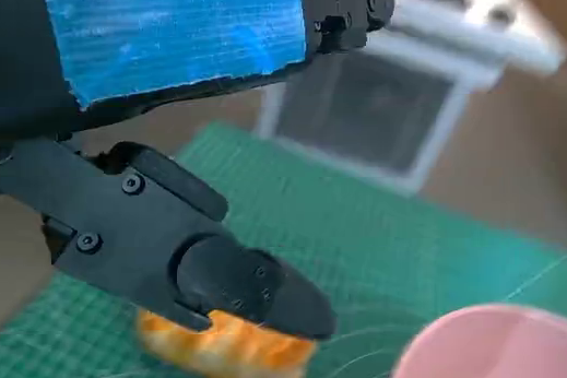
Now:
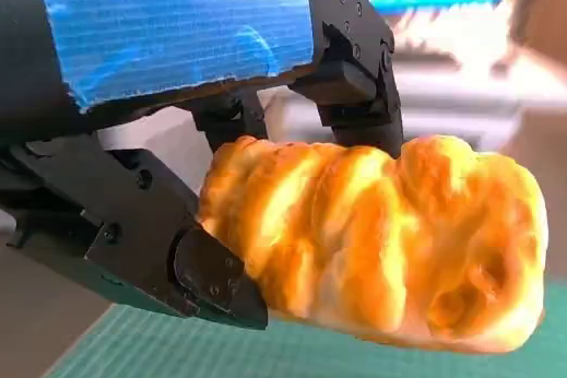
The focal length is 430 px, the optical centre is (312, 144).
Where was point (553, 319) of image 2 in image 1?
[485, 261]
